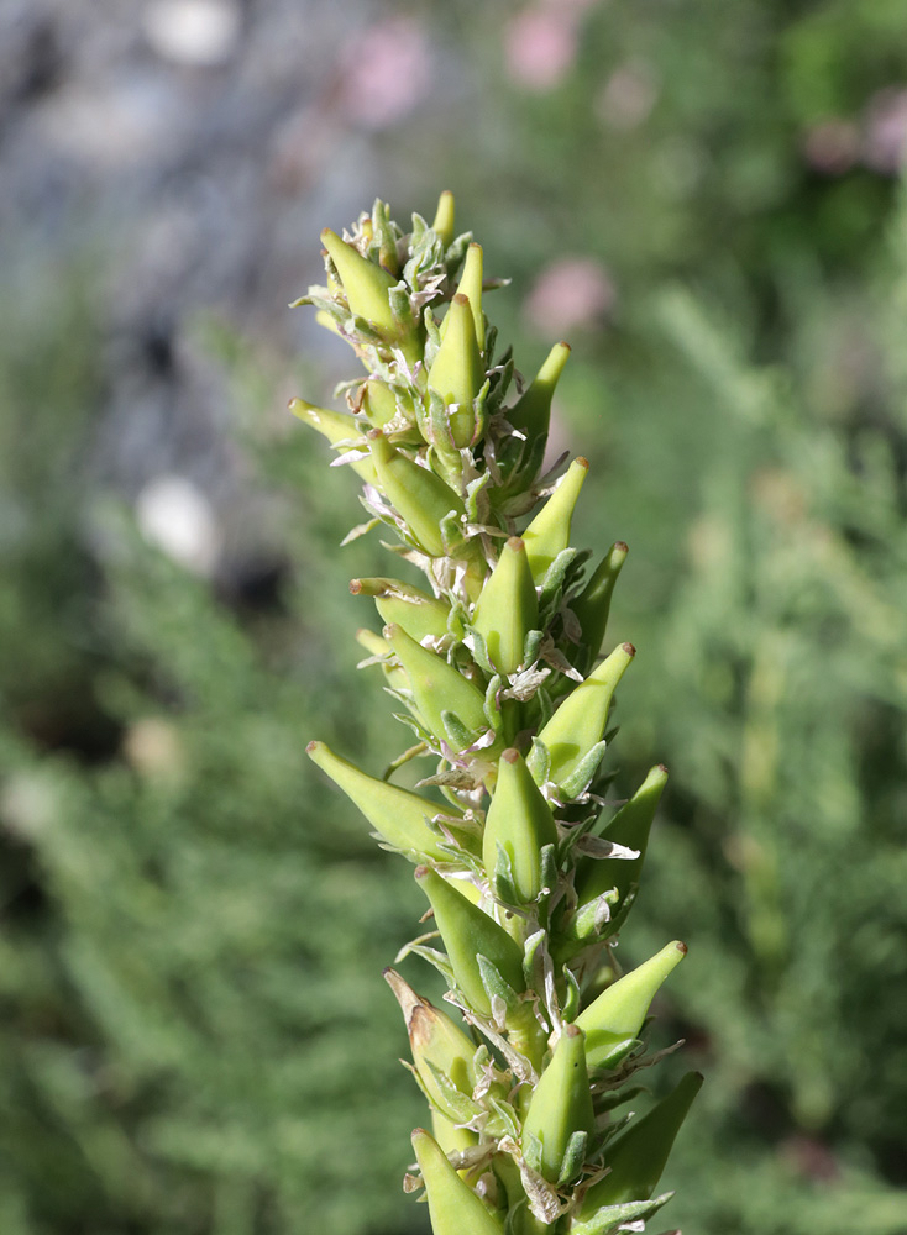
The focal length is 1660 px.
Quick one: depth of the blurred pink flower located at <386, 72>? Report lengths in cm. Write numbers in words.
Twenty-eight centimetres
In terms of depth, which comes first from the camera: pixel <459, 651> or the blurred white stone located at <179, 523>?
Pixel <459, 651>
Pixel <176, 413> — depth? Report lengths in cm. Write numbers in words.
Twenty-seven centimetres
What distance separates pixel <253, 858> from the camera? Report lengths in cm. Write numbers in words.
Sixteen centimetres
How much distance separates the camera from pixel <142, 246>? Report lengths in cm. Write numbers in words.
Twenty-eight centimetres
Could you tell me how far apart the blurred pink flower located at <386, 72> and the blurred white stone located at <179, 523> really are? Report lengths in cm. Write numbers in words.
Nine centimetres
